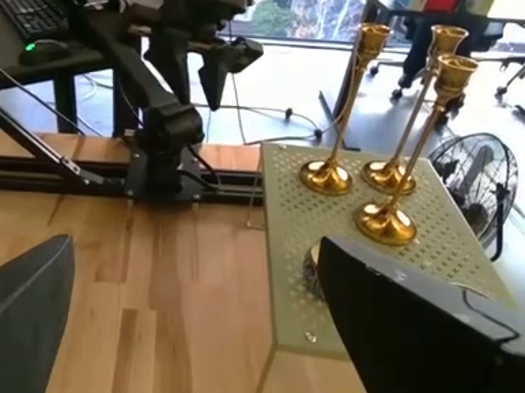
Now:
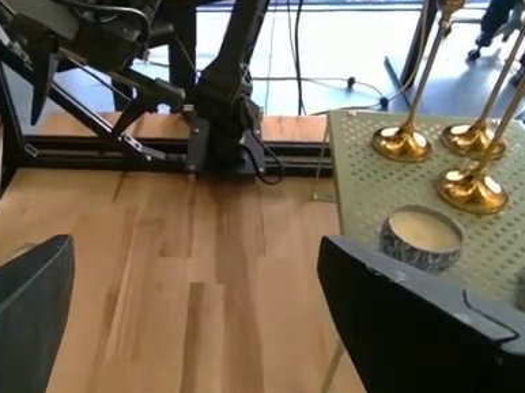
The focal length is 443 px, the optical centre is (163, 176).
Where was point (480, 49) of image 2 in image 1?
[402, 90]
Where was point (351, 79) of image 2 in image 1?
[289, 110]
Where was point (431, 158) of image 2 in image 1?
[352, 191]
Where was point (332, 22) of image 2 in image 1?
[272, 55]
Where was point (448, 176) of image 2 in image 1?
[366, 209]
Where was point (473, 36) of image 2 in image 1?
[397, 77]
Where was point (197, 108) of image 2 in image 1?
[139, 133]
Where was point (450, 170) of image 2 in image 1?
[368, 204]
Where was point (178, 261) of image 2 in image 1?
[112, 287]
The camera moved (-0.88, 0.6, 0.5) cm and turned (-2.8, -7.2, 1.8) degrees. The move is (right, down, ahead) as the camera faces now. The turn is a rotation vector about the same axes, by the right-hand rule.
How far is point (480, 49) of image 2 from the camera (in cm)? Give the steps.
In image 1: (402, 90)
Lens distortion: small
Corrected for the turn = (402, 90) rotated by (2.8, 7.2, -1.8) degrees = (479, 50)
Disparity in x = 479 - 480 = -1 px, too small to triangulate
Depth by eye ~ 289.4 cm
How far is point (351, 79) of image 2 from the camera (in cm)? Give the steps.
In image 1: (289, 110)
Lens distortion: small
Corrected for the turn = (289, 110) rotated by (2.8, 7.2, -1.8) degrees = (351, 79)
Disparity in x = 351 - 351 = 0 px, too small to triangulate
Depth by eye ~ 276.3 cm
